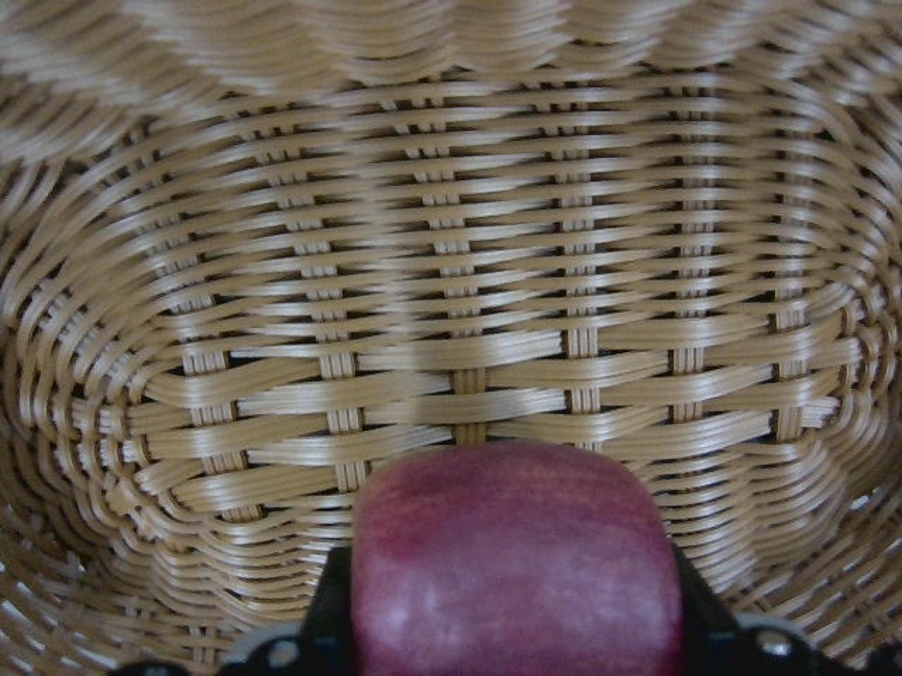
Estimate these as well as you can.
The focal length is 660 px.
What move, in cm along the camera axes (x forward, y left, z up), would bring the gripper's fingertips exactly to the red apple? Answer: (-3.8, 0.0, 1.7)
